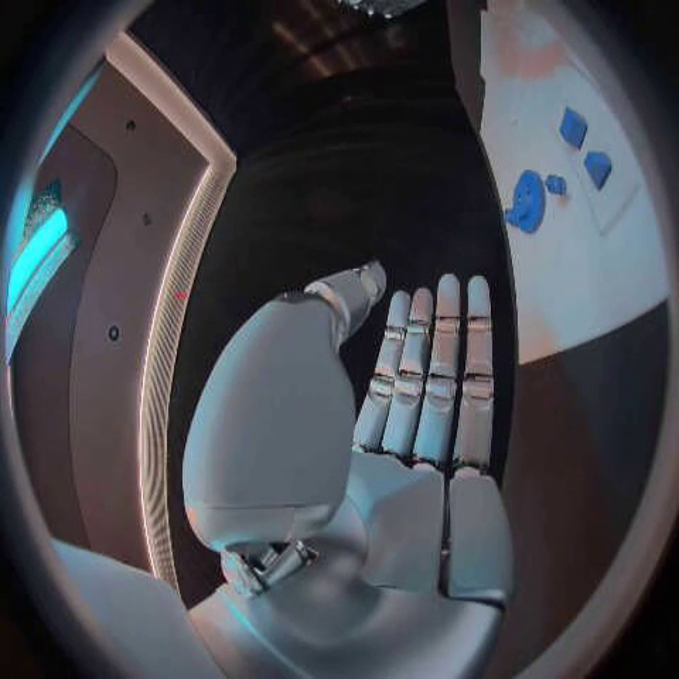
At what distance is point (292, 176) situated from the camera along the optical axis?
949 millimetres

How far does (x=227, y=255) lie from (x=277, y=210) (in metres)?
0.411

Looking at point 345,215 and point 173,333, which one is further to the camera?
point 173,333

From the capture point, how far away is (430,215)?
0.611 m

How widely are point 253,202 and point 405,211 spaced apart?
95.0 cm

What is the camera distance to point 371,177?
74.6 centimetres

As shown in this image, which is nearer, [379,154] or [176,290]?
[379,154]

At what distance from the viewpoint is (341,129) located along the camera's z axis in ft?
2.918

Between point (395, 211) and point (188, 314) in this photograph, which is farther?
point (188, 314)

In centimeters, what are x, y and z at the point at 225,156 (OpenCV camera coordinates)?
(-104.5, -133.2, 123.7)

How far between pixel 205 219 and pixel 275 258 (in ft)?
3.160

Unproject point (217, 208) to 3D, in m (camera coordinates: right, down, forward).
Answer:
(-1.041, -0.885, 1.264)

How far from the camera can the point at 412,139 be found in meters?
0.709

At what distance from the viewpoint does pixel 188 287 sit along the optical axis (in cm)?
112.6

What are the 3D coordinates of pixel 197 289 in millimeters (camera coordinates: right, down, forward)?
(-1019, -291, 1115)

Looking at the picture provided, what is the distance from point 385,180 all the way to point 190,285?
4.562 feet

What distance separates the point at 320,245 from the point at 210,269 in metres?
0.866

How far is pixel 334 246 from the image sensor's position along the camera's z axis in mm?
747

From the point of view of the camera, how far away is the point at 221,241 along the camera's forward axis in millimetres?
1105

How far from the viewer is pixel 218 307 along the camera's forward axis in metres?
0.965

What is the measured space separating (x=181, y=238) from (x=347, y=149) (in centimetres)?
126.8
